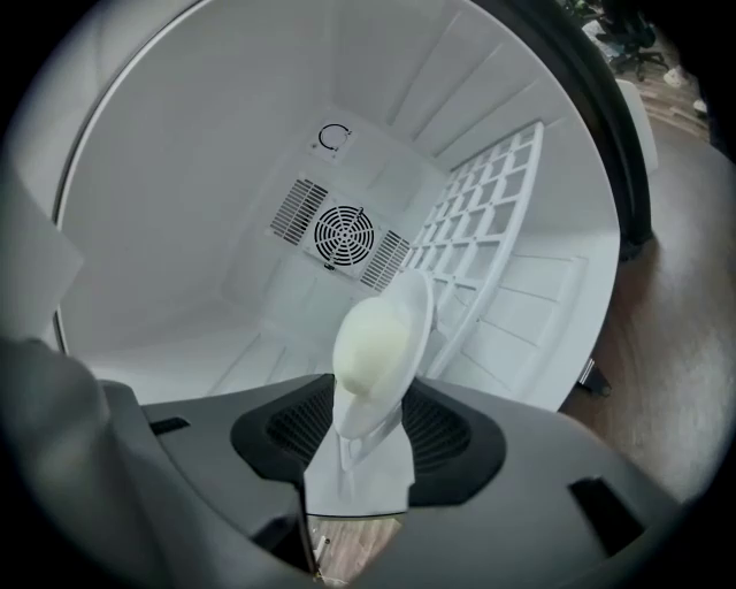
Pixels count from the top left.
camera-to-spot at x=349, y=219 distance:
228 millimeters
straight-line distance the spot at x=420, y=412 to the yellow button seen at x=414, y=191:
not visible
pixel of the fan grille:
x=343, y=232
